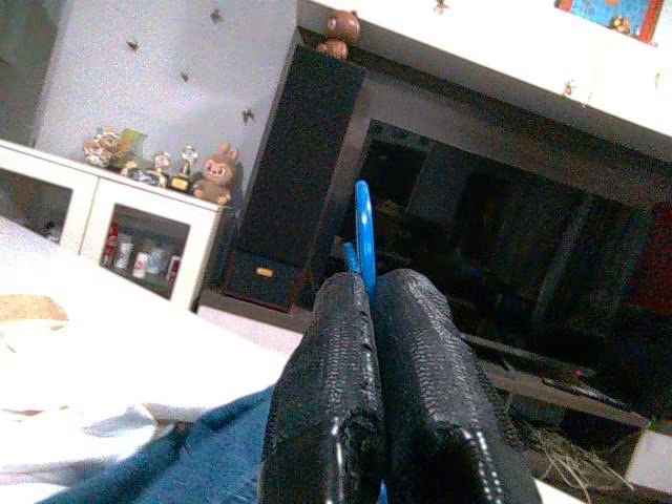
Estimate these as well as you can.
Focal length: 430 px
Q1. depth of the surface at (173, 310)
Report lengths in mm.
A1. 721 mm

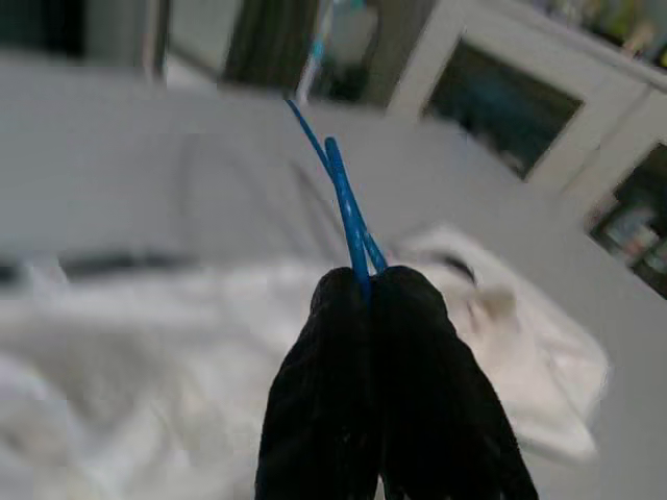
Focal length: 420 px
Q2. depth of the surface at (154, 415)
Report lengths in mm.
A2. 175 mm

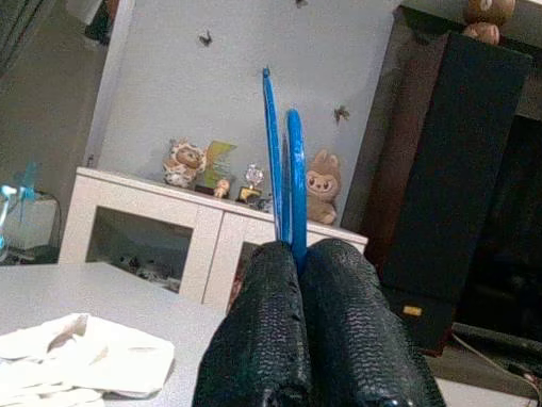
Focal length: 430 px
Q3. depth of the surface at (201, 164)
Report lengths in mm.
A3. 1341 mm

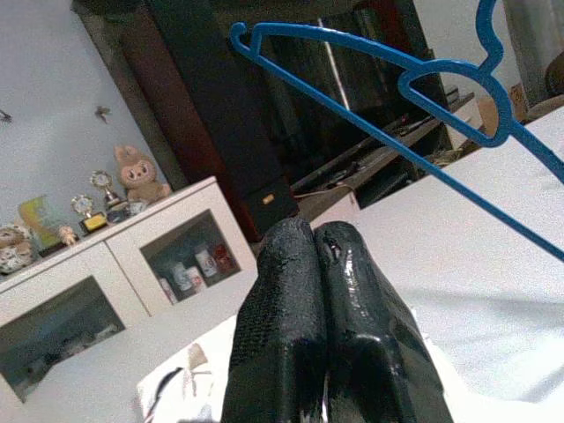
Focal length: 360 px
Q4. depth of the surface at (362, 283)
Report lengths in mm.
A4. 69 mm

